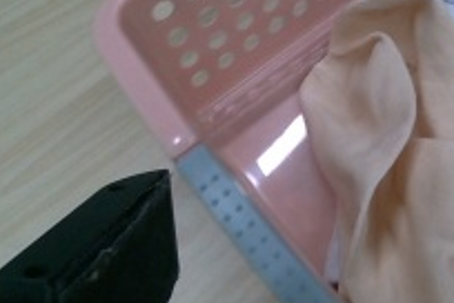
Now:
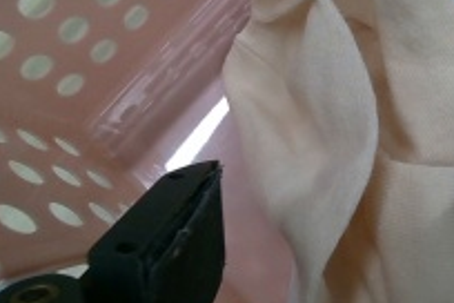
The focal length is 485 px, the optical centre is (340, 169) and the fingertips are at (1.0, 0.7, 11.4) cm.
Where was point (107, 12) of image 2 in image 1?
[238, 33]
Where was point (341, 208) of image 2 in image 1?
[388, 153]
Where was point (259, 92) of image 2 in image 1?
[326, 102]
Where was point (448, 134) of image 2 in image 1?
out of view
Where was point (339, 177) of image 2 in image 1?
[388, 138]
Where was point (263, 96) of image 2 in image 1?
[329, 105]
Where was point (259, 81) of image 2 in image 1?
[327, 95]
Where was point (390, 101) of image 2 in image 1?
[421, 106]
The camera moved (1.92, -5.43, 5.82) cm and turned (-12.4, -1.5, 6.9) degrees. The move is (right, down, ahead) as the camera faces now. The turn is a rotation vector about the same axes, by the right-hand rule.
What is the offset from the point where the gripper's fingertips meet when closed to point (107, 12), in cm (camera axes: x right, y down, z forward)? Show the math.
In image 1: (238, 33)
Lens distortion: small
With the camera's turn undone = (238, 33) rotated by (12.4, 1.5, -6.9) degrees = (219, -74)
Disparity in x = 219 - 107 = 112 px
Pixels from centre = 219 - 340 = -121 px
Depth = (focal length × move right - pixels from centre × move ahead) / disparity = (485 × 1.92 - (-121) × 5.82) / 112 = (931.2 - (-704.22)) / 112 = 1635.42 / 112 = 14.6 cm
Right of the camera = (x - centre x) × depth / focal length = (107 - 340) × 14.6 / 485 = -7.0 cm
Down from the camera = (y - centre y) × depth / focal length = (12 - 169) × 14.6 / 485 = -4.7 cm
From the fingertips = (right, down, depth) - fingertips = (-7.0, -4.7, 14.6) - (1.0, 0.7, 11.4) = (-8.0, -5.4, 3.2) cm
If I closed now, would that point be between the fingertips? no
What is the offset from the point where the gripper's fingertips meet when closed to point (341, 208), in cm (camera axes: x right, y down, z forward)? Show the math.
In image 1: (388, 153)
Lens distortion: small
With the camera's turn undone = (388, 153) rotated by (12.4, 1.5, -6.9) degrees = (394, 39)
Disparity in y = 39 - 208 = -169 px
Pixels from centre = 39 - 169 = -130 px
Depth = (focal length × move down - pixels from centre × move ahead) / disparity = (485 × (-5.43) - (-130) × 5.82) / (-169) = (-2633.55 - (-756.6)) / (-169) = -1876.95 / (-169) = 11.1 cm
Right of the camera = (x - centre x) × depth / focal length = (341 - 340) × 11.1 / 485 = 0.0 cm
Down from the camera = (y - centre y) × depth / focal length = (208 - 169) × 11.1 / 485 = 0.9 cm
From the fingertips = (right, down, depth) - fingertips = (0.0, 0.9, 11.1) - (1.0, 0.7, 11.4) = (-1.0, 0.2, -0.3) cm
If I closed now, would that point be between the fingertips? yes
